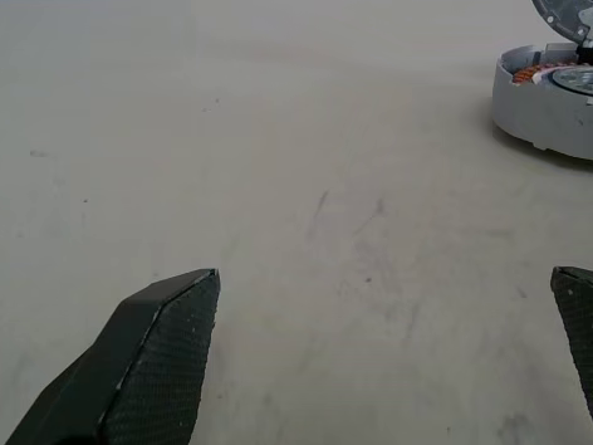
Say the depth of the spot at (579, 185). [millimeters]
188 mm
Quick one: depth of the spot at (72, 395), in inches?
2.5 in
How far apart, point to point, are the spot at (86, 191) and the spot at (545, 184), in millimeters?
183 mm
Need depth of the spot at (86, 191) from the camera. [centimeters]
20.1 cm
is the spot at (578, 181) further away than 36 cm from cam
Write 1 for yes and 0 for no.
0
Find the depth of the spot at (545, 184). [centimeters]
19.0 cm
